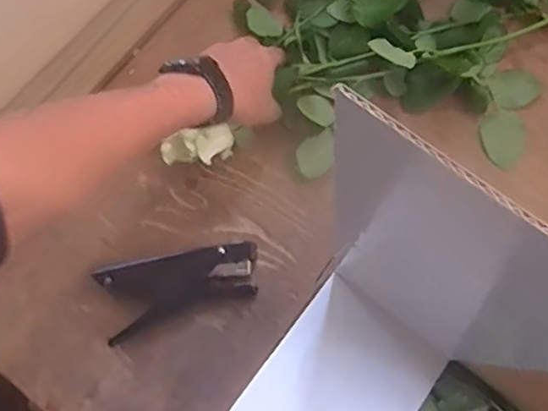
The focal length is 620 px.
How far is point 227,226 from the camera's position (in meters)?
0.653

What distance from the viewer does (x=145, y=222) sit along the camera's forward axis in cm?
66.4

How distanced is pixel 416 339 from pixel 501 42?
1.079ft

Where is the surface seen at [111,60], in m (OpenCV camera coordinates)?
(-0.170, -0.158, 0.685)

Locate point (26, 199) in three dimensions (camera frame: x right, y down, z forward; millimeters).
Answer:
(-148, -7, 413)

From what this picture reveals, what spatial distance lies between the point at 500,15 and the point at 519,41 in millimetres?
36

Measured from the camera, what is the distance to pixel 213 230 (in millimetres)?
655

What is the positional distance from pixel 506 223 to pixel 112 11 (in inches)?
18.01

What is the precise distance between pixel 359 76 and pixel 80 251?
32.7 centimetres

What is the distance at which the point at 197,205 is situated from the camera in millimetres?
660

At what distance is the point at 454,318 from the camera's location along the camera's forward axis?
51.4 centimetres

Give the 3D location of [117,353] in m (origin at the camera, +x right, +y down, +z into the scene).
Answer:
(-0.141, 0.135, 0.642)

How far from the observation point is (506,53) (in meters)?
0.631

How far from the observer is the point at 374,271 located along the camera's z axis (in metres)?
0.528

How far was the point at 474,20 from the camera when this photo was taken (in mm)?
631

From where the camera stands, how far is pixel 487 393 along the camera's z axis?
525mm

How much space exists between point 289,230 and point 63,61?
11.34 inches

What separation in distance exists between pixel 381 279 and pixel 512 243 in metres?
0.113
